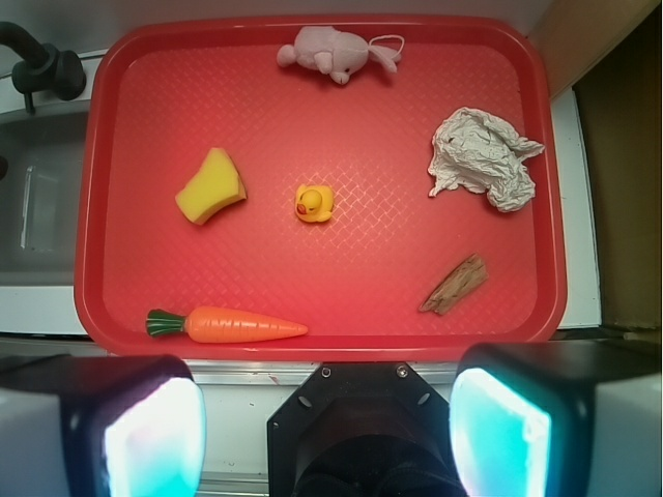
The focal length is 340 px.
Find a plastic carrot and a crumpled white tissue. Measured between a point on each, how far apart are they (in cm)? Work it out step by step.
Plastic carrot: at (234, 326), depth ~ 27.0 cm
Crumpled white tissue: at (481, 156), depth ~ 27.0 cm
Difference across the image ~ 23.9 cm
Depth difference = 27.0 - 27.0 = 0.0 cm
Total distance = sqrt(difference across the image**2 + depth difference**2) = sqrt(23.9**2 + 0.0**2) = 23.9 cm
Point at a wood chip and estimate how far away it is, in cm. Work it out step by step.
Location: (455, 285)
Edge pixels: (428, 311), (484, 262)
Span in pixels = sqrt((484 - 428)**2 + (311 - 262)**2) = 74 px
Actual span ~ 6.4 cm
Distance from the camera = focal length * actual span / span in pixels = 340 * 6.4 / 74 = 29.4 cm
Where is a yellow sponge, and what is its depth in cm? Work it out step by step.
Location: (210, 187)
Edge pixels: (177, 203), (236, 169)
Span in pixels = sqrt((236 - 177)**2 + (203 - 169)**2) = 68 px
Actual span ~ 5.8 cm
Distance from the camera = focal length * actual span / span in pixels = 340 * 5.8 / 68 = 29.0 cm
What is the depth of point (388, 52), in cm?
29.6
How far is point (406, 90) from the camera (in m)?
0.31
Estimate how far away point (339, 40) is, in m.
0.29
